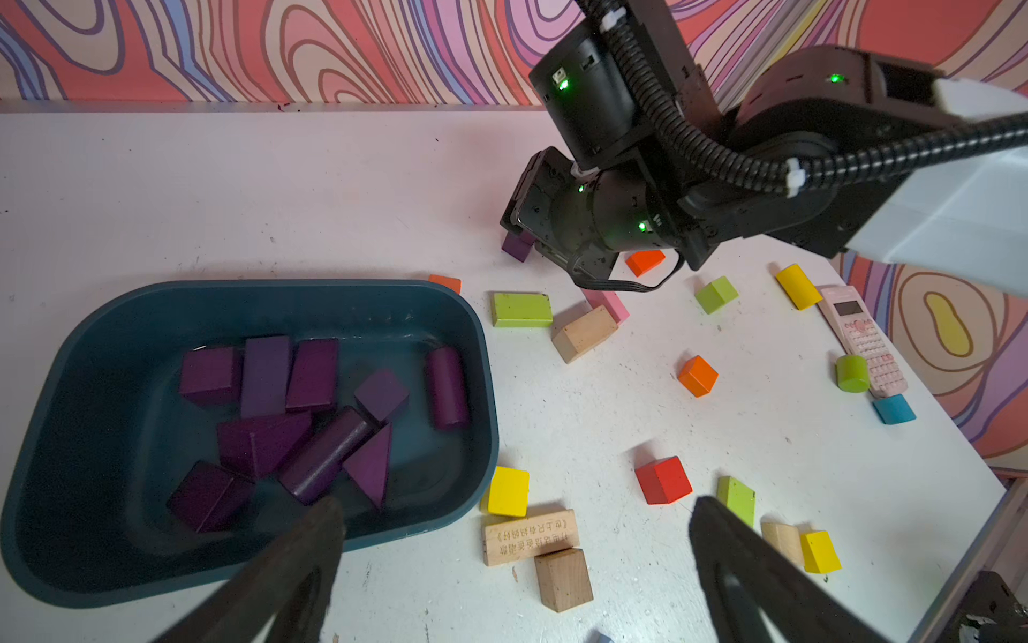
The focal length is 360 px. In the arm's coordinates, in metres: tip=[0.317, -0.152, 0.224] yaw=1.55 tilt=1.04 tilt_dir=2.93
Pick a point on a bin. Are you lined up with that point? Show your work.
Bin: pixel (277, 300)
Going straight down, the gripper lands at: (430, 538)
Offset right in the image: about -0.130 m
Offset up in the image: about 0.137 m
Image right, in the arm's axes = (cos(yaw), sin(yaw)) = (cos(1.55), sin(1.55)) = (0.021, 1.000)
Image up, in the arm's axes = (-sin(yaw), cos(yaw)) = (-1.000, 0.021)
Move = offset right * image right + offset up * image up = -0.130 * (0.021, 1.000) + 0.137 * (-1.000, 0.021) = (-0.140, -0.127) m
Target = tip + move = (0.317, -0.152) + (-0.140, -0.127) = (0.177, -0.279) m
Length of the move = sqrt((-0.140)^2 + (-0.127)^2) = 0.189 m
Lined up (within 0.02 m)? 0.189 >= 0.02, so no
